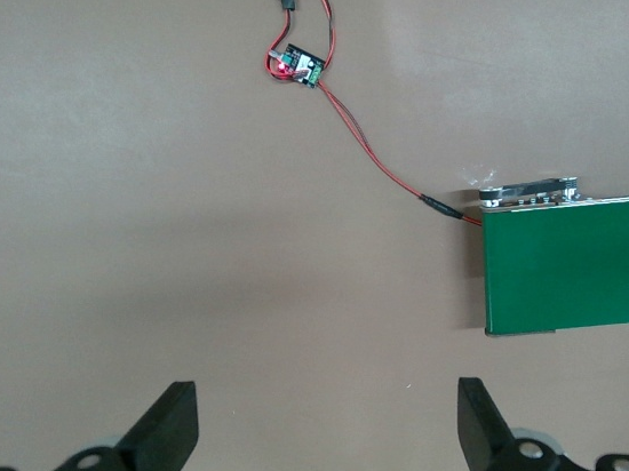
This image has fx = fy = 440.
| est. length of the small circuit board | 5.0 cm |
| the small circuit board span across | 3.4 cm |
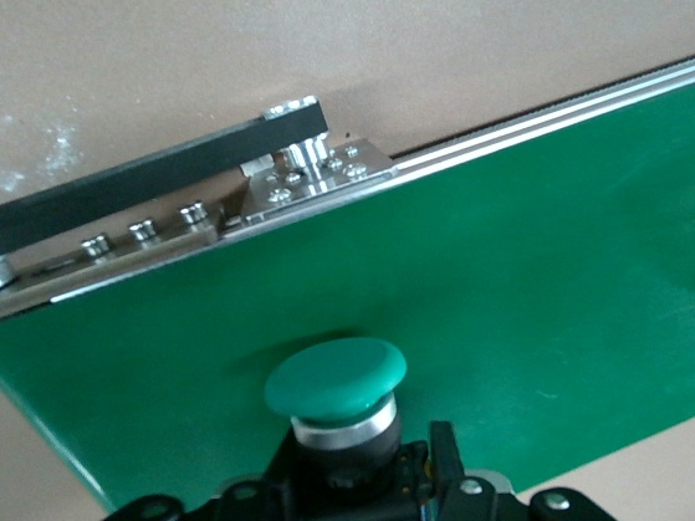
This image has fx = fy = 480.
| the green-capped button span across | 4.1 cm |
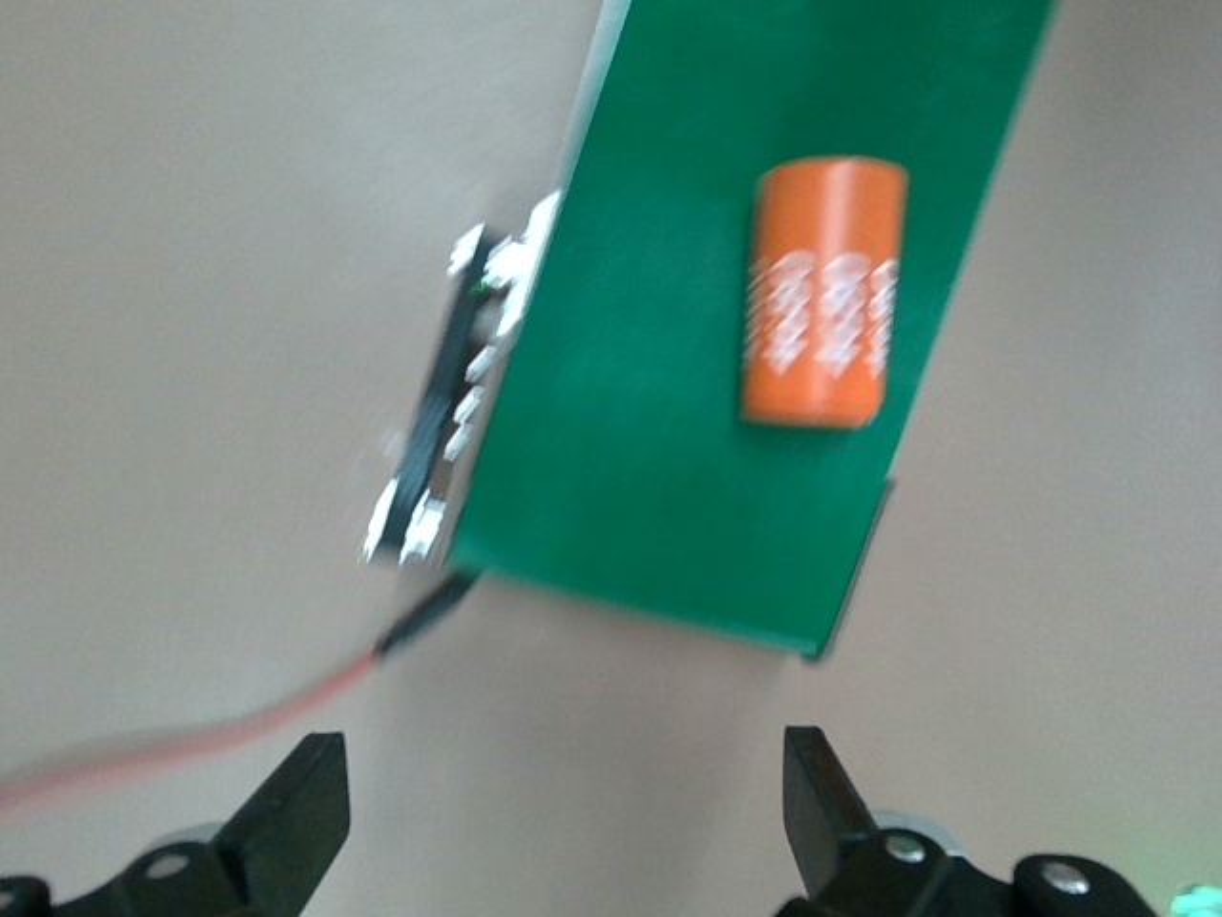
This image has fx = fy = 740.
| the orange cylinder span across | 4.8 cm |
